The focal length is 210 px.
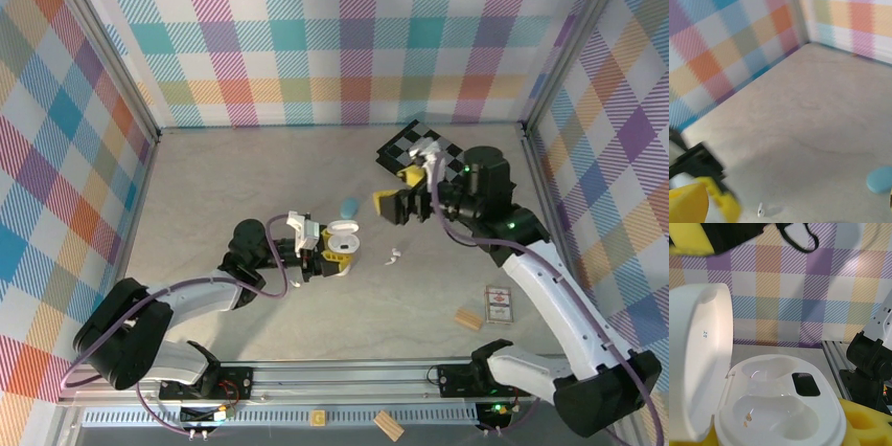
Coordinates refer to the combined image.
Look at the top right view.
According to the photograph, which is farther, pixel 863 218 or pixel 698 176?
pixel 863 218

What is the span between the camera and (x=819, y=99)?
2.010ft

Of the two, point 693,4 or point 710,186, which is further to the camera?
point 693,4

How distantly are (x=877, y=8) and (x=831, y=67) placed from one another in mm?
219

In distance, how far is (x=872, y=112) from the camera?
51.4cm

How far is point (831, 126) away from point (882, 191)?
0.662 feet

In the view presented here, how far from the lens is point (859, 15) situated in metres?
0.624

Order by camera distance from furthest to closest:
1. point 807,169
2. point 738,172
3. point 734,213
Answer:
point 738,172, point 807,169, point 734,213

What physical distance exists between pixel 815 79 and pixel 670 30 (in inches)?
18.33

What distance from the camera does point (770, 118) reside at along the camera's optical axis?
2.048 feet

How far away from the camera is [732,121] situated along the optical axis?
679 mm

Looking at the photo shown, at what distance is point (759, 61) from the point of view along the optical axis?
2.806ft

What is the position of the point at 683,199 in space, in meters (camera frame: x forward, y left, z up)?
(0.078, 0.035, -0.032)

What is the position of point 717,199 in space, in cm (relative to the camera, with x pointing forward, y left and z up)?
(19.4, 5.8, -8.1)

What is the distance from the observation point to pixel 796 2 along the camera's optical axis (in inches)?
32.07

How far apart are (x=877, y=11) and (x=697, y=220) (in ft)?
2.141

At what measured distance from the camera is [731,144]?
604 millimetres

